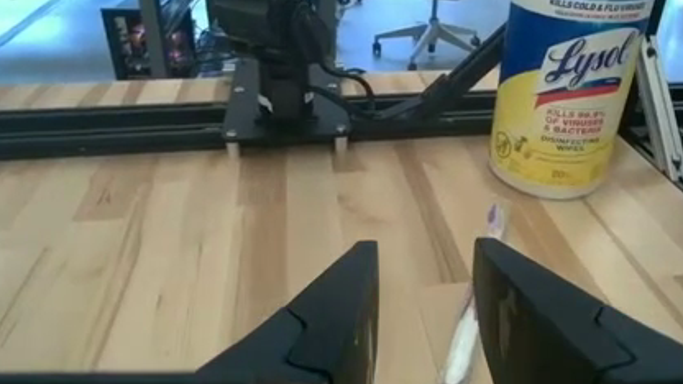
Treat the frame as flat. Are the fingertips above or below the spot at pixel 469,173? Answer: Below.
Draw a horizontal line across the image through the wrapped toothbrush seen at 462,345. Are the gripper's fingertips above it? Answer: Yes.
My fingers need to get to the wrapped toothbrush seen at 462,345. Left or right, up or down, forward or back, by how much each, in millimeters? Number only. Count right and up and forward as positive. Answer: (39, -164, 174)
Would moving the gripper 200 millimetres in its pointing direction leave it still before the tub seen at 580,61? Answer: Yes.
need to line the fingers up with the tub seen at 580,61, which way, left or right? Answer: right
